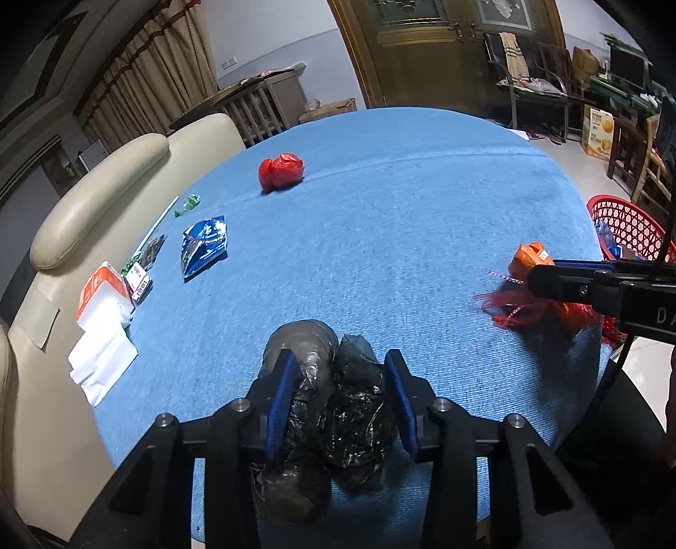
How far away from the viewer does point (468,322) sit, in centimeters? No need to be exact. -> 16cm
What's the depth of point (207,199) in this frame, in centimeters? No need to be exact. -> 48cm
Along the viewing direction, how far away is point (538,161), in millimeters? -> 242mm
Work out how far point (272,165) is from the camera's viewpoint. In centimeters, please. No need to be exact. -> 34cm
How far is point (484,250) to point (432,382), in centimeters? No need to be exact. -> 12cm
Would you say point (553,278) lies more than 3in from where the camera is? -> Yes
